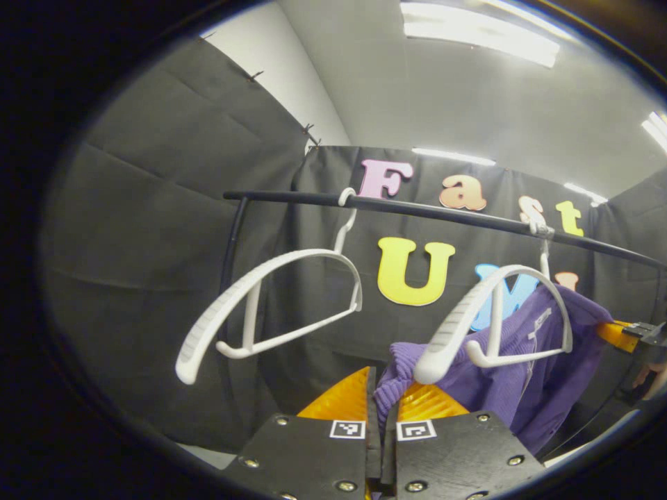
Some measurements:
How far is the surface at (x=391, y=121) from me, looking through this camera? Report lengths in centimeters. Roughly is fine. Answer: Roughly 210 cm
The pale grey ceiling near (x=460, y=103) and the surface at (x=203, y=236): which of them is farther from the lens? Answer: The pale grey ceiling near (x=460, y=103)
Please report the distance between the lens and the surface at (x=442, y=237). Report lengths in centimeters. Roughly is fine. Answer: Roughly 86 cm
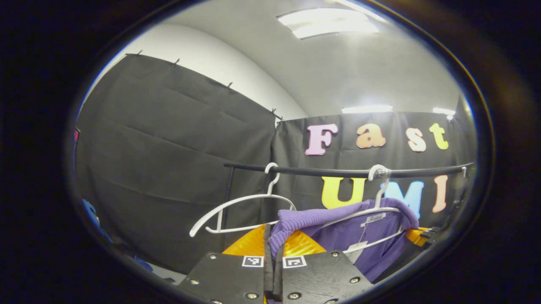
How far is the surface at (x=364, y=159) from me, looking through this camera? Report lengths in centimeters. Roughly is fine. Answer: Roughly 80 cm
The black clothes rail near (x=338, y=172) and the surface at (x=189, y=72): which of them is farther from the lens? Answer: The surface at (x=189, y=72)
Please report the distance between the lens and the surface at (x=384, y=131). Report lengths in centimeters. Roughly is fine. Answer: Roughly 76 cm
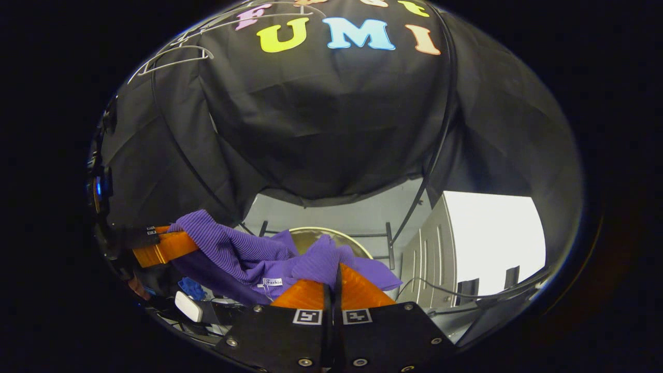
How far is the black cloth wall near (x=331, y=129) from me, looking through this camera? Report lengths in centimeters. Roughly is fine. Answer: Roughly 82 cm
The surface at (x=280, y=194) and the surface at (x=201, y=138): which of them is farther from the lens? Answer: The surface at (x=280, y=194)
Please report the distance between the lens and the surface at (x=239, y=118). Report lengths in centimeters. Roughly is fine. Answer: Roughly 72 cm
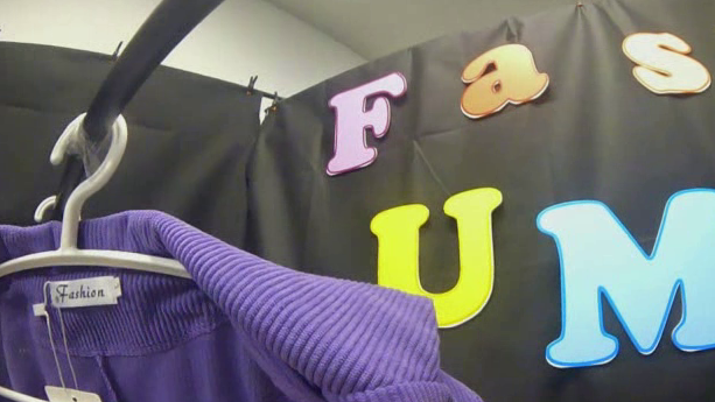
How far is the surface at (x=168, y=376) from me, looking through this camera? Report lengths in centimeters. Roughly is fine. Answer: Roughly 16 cm
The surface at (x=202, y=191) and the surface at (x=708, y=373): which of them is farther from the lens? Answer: The surface at (x=202, y=191)
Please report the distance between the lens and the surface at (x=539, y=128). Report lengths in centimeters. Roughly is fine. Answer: Roughly 72 cm
